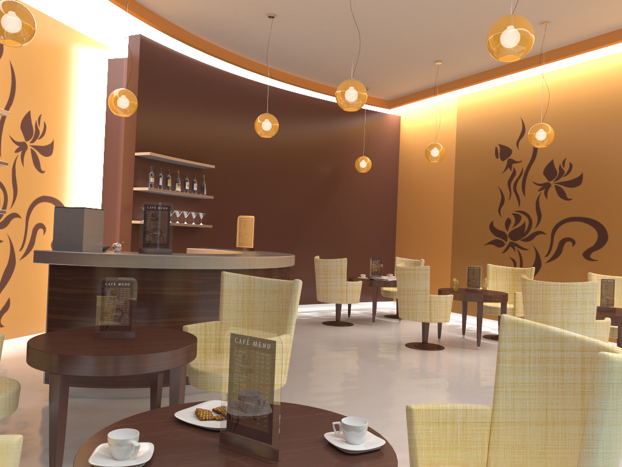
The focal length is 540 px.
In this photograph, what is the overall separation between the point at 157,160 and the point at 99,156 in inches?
33.0

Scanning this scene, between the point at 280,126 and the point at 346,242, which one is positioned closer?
the point at 280,126

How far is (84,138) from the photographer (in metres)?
7.07

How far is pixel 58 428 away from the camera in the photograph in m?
2.54

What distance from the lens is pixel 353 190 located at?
10.2m

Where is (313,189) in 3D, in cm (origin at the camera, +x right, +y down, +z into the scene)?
(4, -79, 964)

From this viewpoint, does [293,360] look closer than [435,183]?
Yes

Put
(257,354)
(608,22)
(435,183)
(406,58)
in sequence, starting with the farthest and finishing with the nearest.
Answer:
(435,183) > (406,58) > (608,22) > (257,354)

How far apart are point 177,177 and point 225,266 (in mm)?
3444

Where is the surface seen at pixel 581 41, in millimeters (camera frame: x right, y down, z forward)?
(3532, -2509, 7030)

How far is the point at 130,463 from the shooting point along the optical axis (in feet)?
4.39

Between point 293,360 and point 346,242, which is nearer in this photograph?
point 293,360

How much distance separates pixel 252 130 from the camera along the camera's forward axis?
8753 mm

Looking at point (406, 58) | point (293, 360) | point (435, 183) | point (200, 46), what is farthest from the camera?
point (435, 183)

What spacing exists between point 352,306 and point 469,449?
8.36 metres

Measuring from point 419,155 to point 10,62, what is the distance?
6914 millimetres

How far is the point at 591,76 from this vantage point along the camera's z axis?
24.1 ft

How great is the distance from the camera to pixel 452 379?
5088mm

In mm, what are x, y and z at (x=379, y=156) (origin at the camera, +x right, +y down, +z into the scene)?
(1333, -1499, 10505)

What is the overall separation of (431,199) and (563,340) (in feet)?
27.1

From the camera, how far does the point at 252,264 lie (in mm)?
4532

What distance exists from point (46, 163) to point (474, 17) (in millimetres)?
5421

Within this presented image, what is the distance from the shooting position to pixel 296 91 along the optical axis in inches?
377
